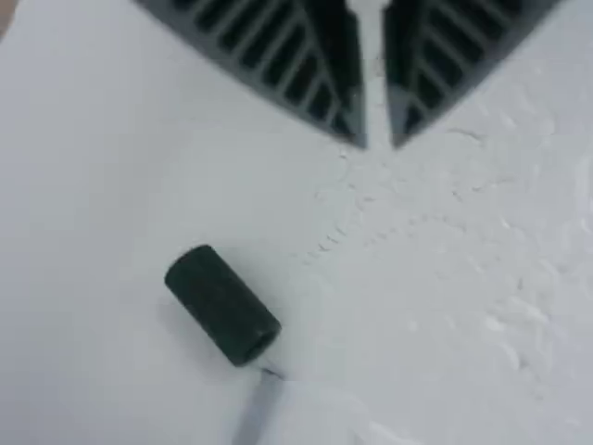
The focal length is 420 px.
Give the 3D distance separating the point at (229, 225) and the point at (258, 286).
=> The distance is about 0.042 m.
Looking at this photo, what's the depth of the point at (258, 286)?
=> I'd say 0.258 m.
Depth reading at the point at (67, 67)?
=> 0.238 m, roughly.
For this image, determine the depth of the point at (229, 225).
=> Roughly 0.253 m.
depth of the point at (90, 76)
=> About 0.239 m from the camera.
